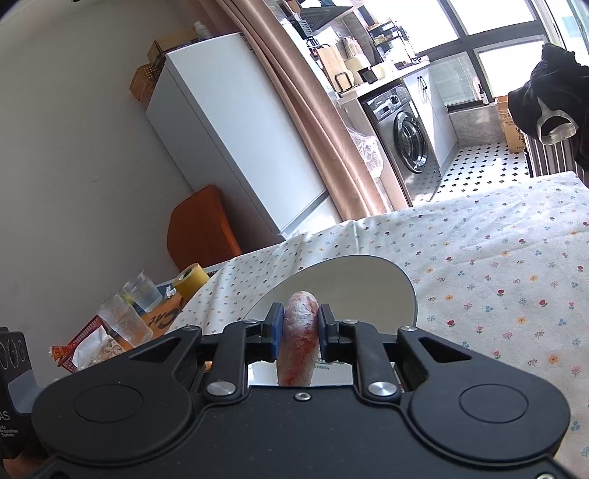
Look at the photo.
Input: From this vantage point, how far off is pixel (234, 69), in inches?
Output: 36.9 in
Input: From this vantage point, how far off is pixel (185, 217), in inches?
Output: 49.1 in
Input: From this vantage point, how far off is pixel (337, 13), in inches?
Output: 63.3 in
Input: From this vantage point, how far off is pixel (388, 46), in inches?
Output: 80.1 in
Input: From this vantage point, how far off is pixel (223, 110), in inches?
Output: 36.3 in
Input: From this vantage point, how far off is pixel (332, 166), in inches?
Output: 47.1 in
